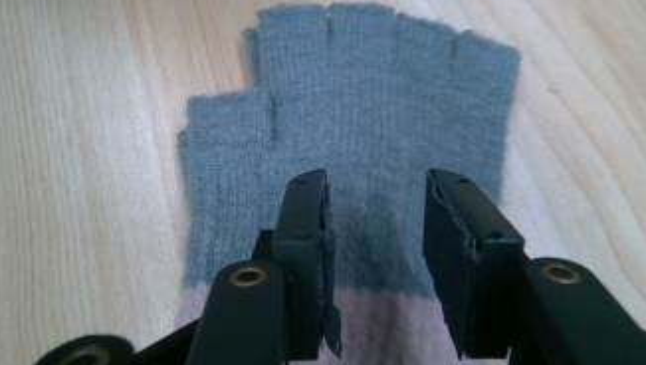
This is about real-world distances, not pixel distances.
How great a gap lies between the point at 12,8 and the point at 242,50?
3.77 inches

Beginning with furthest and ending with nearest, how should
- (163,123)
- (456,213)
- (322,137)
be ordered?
1. (163,123)
2. (322,137)
3. (456,213)

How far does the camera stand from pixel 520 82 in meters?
0.16

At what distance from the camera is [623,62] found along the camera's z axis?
0.541ft

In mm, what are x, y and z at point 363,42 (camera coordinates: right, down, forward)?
(15, -51, 155)

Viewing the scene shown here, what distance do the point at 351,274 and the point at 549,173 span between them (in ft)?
0.28

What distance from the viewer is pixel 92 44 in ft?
0.56

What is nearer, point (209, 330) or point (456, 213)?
point (209, 330)

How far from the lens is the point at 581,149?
15.7cm

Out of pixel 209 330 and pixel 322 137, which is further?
pixel 322 137

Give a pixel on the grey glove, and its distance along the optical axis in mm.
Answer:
(357, 135), 141 mm

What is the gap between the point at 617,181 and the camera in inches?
6.04

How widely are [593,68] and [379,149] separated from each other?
0.10 m

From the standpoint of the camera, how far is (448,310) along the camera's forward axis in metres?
0.08

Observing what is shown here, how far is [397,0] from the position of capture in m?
0.17

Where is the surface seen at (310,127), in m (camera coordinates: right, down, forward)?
(-0.004, -0.018, 0.144)

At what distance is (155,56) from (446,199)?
0.439 feet

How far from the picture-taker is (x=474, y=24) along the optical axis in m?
0.17
